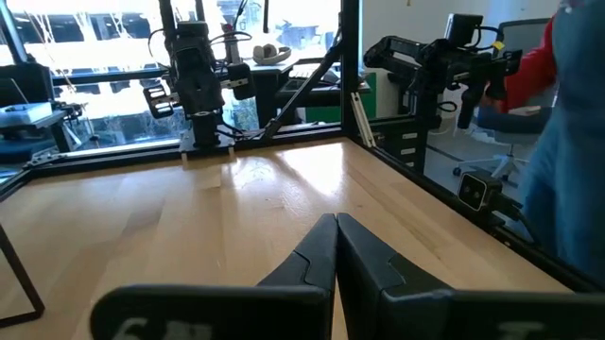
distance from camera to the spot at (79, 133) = 2.174 metres
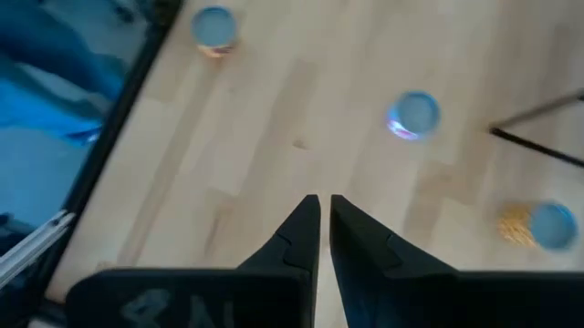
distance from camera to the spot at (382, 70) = 0.457 metres
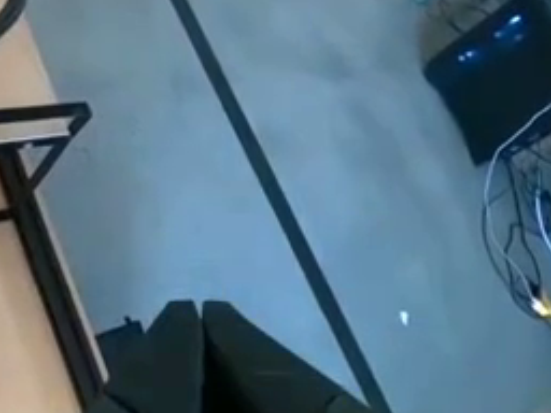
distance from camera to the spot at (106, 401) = 0.068 metres
